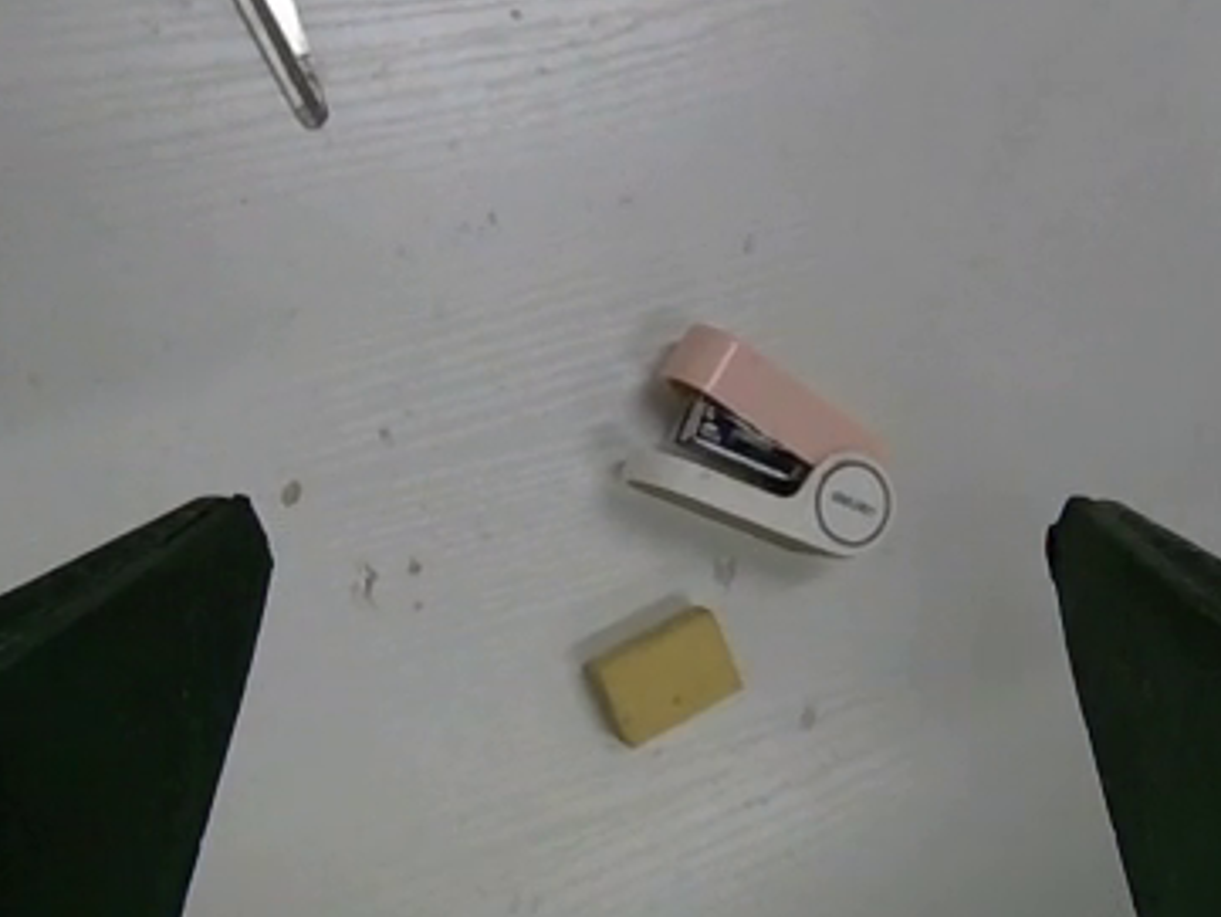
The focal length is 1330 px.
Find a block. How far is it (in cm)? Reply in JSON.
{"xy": [667, 675], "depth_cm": 31.9}
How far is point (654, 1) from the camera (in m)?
0.336
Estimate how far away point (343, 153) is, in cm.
30.4
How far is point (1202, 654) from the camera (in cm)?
10.7
